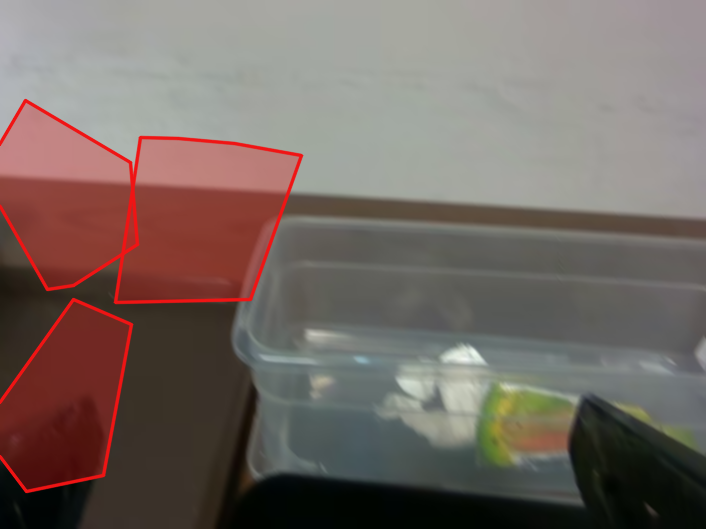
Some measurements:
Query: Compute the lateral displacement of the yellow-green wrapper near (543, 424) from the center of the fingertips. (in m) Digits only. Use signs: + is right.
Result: 0.114
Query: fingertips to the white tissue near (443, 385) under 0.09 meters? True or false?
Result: False.
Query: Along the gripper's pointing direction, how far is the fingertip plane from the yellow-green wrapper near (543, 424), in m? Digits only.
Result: 0.124
